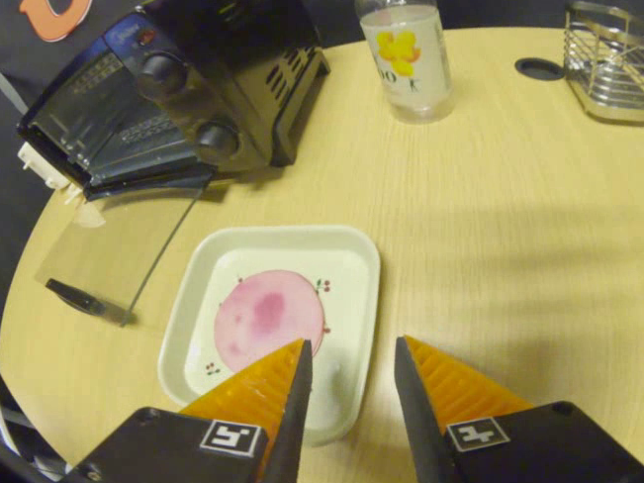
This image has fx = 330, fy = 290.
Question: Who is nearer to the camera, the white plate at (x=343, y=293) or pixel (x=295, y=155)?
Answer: The white plate at (x=343, y=293)

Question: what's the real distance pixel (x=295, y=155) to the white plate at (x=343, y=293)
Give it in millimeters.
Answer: 146 mm

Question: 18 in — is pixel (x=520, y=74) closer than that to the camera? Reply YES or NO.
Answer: YES

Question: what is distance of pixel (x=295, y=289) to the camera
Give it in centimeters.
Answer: 19.5 cm

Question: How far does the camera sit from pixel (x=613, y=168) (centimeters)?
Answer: 15.4 cm

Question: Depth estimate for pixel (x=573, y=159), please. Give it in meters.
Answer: 0.171 m

